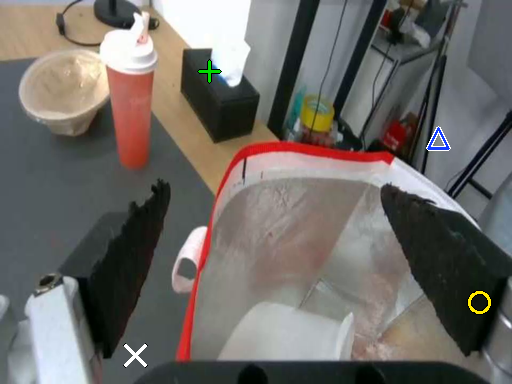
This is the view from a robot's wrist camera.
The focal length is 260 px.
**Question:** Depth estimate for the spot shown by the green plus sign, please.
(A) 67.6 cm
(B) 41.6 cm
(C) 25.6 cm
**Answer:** (A) 67.6 cm

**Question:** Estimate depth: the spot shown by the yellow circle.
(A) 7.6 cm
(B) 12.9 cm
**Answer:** (A) 7.6 cm

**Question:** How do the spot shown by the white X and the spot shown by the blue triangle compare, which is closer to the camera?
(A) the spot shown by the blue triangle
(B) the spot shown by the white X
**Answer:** (B) the spot shown by the white X

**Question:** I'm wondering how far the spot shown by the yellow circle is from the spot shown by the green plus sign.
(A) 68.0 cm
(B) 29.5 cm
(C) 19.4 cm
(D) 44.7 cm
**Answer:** (A) 68.0 cm

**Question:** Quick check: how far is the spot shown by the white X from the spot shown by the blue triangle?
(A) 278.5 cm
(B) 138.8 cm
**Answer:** (A) 278.5 cm

